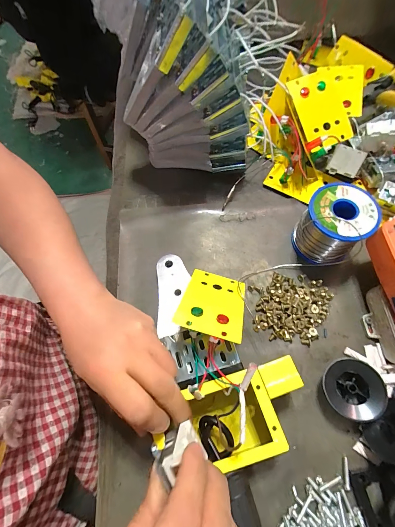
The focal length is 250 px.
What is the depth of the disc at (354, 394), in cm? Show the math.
Endpoints: (322, 390), (386, 390)
Physical size ≈ 5.9 cm
Size in the image = 386 - 322 = 64 px
Depth = focal length * physical size / size in the image = 250 * 5.9 / 64 = 23.0 cm
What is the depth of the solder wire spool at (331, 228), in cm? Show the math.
Endpoints: (295, 225), (380, 225)
Physical size ≈ 9.1 cm
Size in the image = 380 - 295 = 85 px
Depth = focal length * physical size / size in the image = 250 * 9.1 / 85 = 26.8 cm
